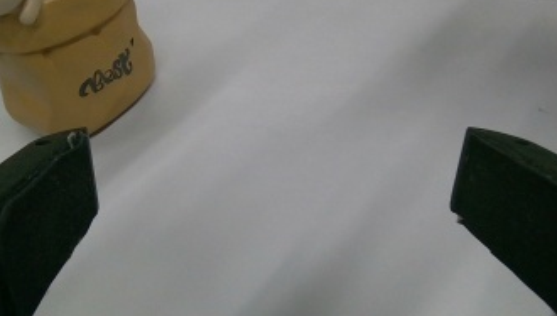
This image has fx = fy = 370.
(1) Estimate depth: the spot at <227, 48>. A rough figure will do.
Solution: approximately 24 centimeters
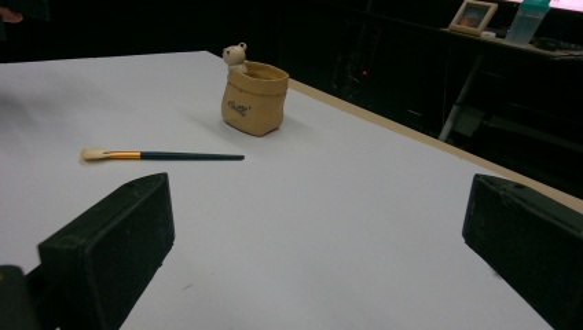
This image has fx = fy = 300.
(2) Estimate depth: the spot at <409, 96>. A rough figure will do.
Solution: approximately 190 centimeters
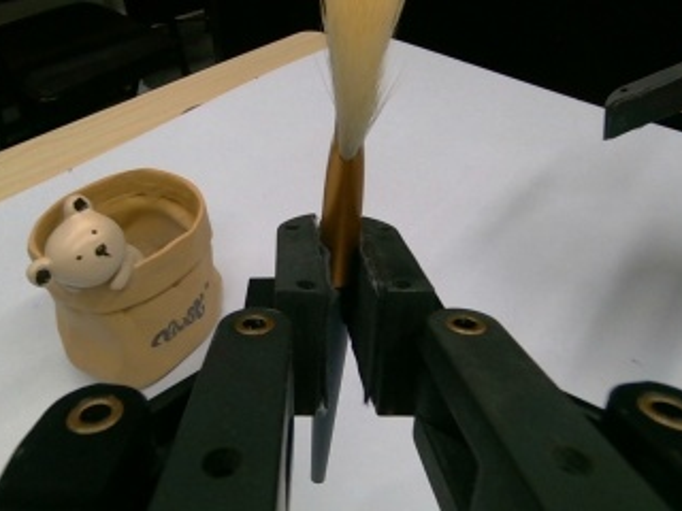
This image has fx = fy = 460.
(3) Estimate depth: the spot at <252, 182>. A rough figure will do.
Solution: approximately 35 centimeters
